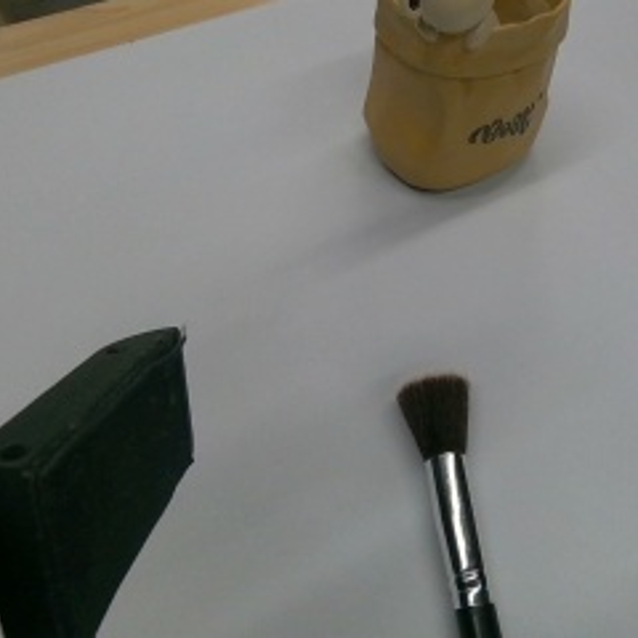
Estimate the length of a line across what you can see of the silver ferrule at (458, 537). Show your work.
Actual span ≈ 4.5 cm
Edge pixels: (443, 456), (471, 605)
Apparent span = √((471 - 443)² + (605 - 456)²) = 152 px
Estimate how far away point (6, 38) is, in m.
0.377
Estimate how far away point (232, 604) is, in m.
0.172
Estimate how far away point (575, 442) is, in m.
0.202
